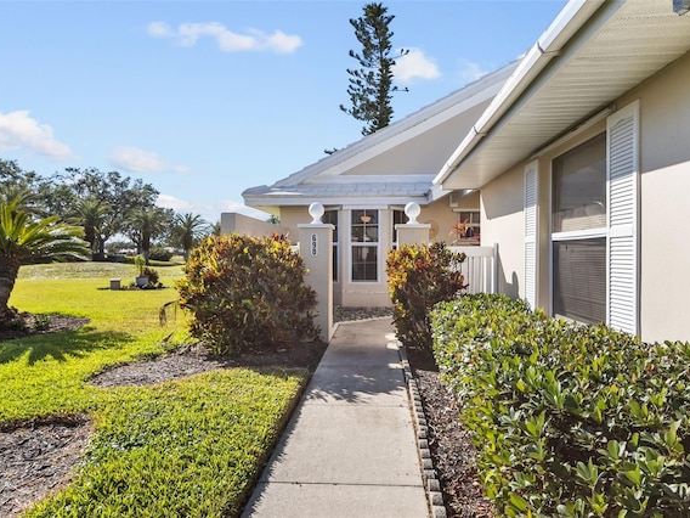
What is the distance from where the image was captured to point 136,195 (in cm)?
5560

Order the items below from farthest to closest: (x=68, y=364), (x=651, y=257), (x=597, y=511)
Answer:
(x=68, y=364)
(x=651, y=257)
(x=597, y=511)

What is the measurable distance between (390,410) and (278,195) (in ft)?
27.0

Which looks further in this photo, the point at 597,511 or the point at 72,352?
the point at 72,352

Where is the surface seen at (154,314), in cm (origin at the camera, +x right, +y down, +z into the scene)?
(-504, 147, 1194)

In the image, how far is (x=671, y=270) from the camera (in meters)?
3.35

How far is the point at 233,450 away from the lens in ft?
12.0

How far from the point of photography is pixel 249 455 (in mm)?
3579

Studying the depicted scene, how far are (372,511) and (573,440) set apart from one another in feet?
5.14

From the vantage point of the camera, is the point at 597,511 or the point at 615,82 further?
the point at 615,82

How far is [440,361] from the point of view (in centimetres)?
485

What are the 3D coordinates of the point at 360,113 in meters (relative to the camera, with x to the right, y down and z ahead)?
(0.92, -8.72, 26.69)

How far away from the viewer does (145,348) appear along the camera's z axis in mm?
7650

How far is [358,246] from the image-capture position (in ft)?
39.8

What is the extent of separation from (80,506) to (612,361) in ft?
11.5

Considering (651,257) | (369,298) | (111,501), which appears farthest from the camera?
(369,298)

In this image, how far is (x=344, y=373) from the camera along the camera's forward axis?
6092 millimetres

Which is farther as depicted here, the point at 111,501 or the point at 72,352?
the point at 72,352

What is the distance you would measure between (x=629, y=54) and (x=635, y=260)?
1670mm

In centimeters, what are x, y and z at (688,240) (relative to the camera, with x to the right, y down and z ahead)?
(250, -14, 317)

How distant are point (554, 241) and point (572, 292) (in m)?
0.74

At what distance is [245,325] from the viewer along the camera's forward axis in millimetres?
6904

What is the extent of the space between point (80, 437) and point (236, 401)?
55.7 inches
